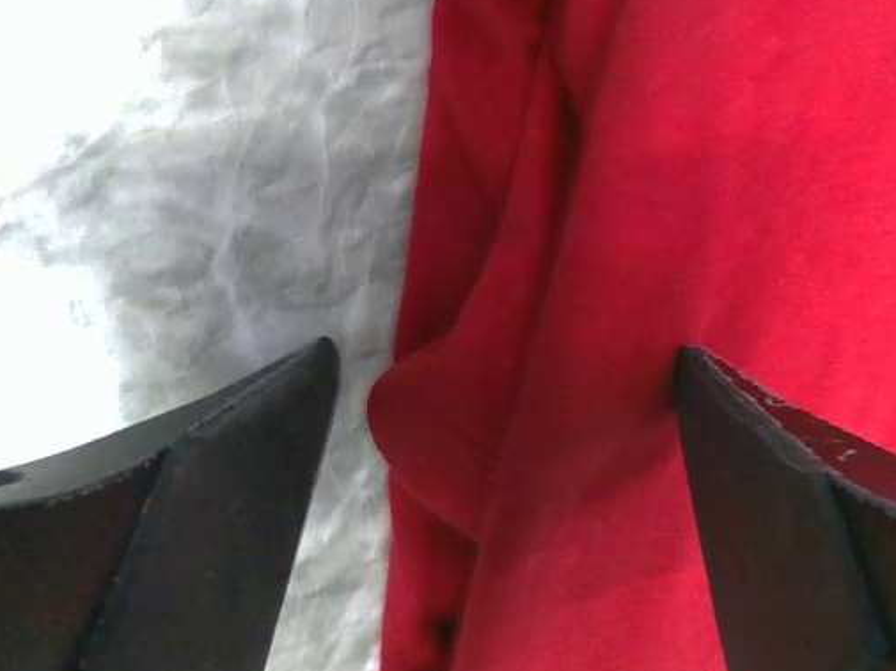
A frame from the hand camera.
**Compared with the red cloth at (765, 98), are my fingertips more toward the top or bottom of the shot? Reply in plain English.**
The fingertips are nearer the bottom of the shot than the red cloth at (765, 98).

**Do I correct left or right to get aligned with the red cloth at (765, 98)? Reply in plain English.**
The red cloth at (765, 98)? right.

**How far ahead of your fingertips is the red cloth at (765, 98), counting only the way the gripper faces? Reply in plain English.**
About 48 mm.

